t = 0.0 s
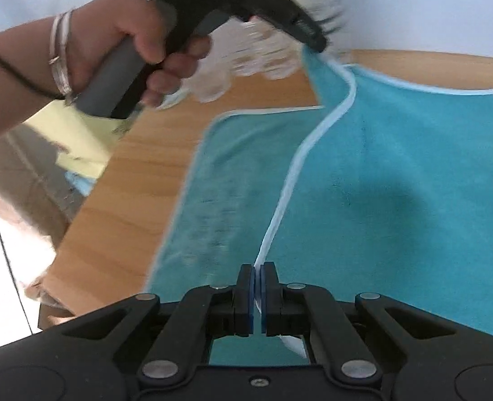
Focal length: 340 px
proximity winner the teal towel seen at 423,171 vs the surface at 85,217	The teal towel seen at 423,171
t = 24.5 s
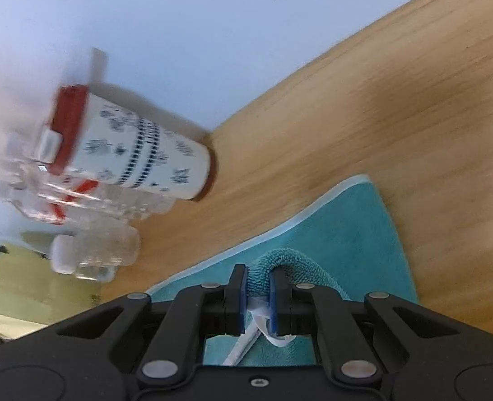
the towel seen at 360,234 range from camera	21.4 centimeters
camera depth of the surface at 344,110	25.7 centimeters
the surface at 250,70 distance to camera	29.9 centimeters
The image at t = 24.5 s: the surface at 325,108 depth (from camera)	27.3 centimeters
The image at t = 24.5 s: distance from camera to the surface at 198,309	8.4 centimeters
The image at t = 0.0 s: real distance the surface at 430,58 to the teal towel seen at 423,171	20.6 centimeters
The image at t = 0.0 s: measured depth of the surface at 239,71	48.0 centimeters
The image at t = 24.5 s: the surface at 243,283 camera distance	10.9 centimeters
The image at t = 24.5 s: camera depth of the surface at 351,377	5.3 centimeters
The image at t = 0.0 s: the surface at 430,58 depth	38.4 centimeters
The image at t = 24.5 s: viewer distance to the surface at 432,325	7.2 centimeters
